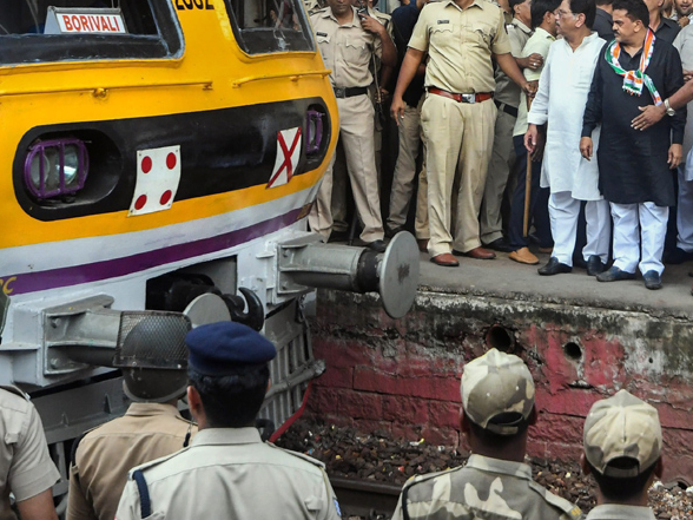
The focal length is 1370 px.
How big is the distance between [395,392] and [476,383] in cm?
414

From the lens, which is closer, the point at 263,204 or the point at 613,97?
the point at 263,204

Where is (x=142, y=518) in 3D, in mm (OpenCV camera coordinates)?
(-416, 528, 2919)

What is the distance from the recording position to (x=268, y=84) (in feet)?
18.4

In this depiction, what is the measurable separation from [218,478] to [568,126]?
496cm

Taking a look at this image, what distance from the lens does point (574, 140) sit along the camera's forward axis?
751 centimetres

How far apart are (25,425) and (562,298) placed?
379 cm

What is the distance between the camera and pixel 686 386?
257 inches

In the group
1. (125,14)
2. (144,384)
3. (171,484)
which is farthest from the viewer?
(125,14)

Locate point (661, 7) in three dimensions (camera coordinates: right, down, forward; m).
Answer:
(1.93, -1.55, 8.21)

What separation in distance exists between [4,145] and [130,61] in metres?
0.68

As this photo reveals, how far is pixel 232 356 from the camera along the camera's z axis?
2947 mm

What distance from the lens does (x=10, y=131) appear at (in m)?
4.45

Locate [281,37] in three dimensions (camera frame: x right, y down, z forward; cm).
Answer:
(-28, -95, 586)

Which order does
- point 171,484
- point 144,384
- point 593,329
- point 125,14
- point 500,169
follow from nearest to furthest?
point 171,484, point 144,384, point 125,14, point 593,329, point 500,169

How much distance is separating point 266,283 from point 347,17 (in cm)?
287

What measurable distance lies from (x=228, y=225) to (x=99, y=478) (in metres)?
1.86

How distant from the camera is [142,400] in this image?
3972 millimetres

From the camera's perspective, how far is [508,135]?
840 centimetres

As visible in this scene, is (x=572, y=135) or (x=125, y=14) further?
(x=572, y=135)

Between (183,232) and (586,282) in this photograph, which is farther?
(586,282)

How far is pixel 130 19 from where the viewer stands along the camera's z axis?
5.07 metres

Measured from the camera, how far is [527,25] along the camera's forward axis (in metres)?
8.51
